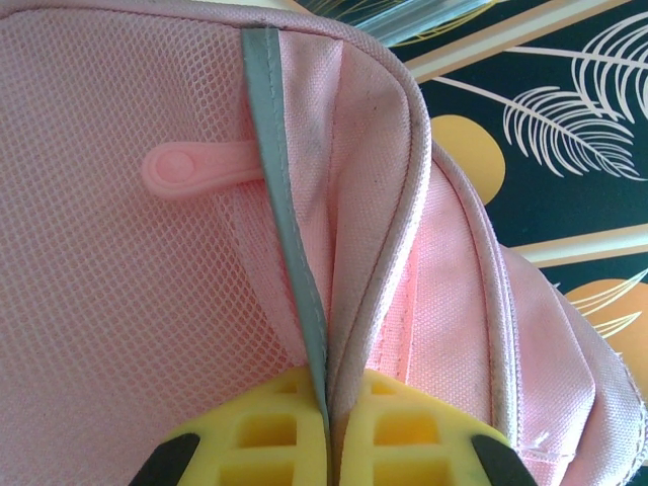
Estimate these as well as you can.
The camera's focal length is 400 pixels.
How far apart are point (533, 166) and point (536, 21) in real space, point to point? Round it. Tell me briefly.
roughly 22 centimeters
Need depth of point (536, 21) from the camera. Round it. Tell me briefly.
Roughly 60 centimeters from the viewpoint.
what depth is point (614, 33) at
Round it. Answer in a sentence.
The depth is 56 centimeters.
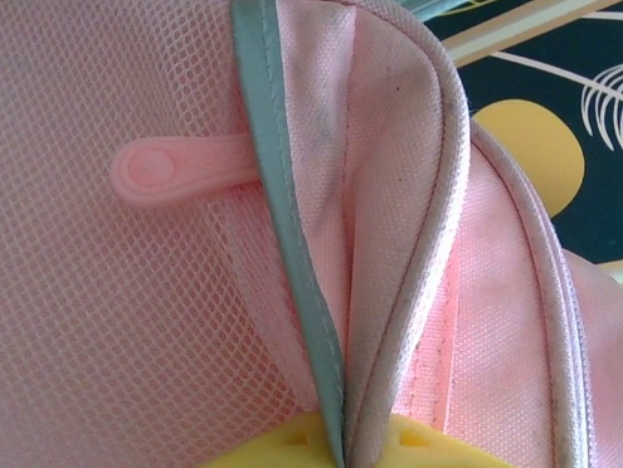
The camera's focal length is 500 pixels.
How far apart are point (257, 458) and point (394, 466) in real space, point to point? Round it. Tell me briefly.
roughly 2 centimeters
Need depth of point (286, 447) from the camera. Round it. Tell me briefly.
Roughly 8 centimeters from the viewpoint.
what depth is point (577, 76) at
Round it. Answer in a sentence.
The depth is 62 centimeters.
